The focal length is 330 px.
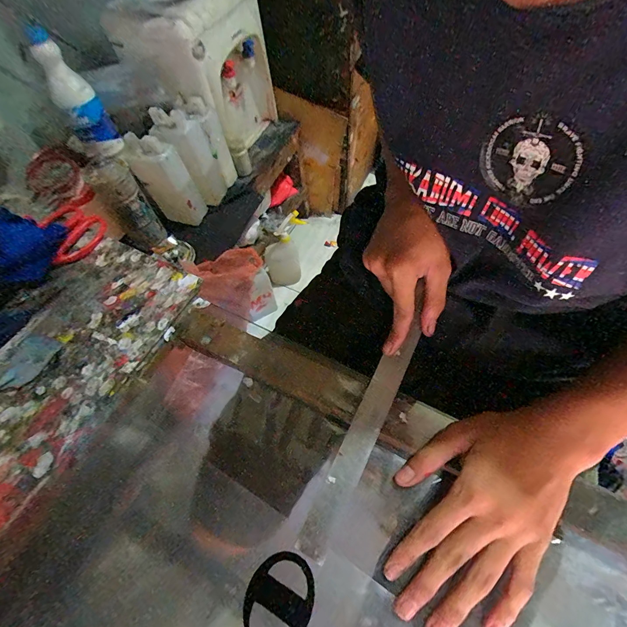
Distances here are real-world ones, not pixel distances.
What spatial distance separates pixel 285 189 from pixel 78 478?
0.974 m

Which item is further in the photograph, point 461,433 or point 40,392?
point 40,392

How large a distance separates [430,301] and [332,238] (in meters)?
0.961

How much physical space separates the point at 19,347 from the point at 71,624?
272 mm

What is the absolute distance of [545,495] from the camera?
0.243 meters

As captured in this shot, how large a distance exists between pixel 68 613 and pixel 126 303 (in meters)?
0.290

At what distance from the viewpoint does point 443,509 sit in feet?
0.820

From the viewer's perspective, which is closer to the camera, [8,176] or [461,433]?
[461,433]

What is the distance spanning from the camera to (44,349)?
0.361m

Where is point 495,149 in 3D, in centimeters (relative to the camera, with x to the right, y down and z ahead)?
(13.3, -12.0, 24.0)

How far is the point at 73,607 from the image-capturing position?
0.284m

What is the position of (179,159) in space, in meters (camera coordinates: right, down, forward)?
(-0.281, -0.323, 0.692)

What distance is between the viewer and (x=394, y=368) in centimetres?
32.4

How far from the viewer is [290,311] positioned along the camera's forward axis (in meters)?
0.404

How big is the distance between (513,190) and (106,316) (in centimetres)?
42.4

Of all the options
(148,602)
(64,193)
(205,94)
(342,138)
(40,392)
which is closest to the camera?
(148,602)

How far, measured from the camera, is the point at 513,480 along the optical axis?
0.245 metres

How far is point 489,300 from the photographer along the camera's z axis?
0.307 metres

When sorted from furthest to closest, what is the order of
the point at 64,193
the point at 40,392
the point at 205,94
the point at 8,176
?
the point at 8,176 > the point at 205,94 > the point at 64,193 > the point at 40,392

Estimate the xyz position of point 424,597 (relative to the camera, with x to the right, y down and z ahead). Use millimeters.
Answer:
(80, 205, 238)

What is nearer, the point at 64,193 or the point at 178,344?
the point at 178,344

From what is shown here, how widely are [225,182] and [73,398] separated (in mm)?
644

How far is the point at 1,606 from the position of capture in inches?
10.63
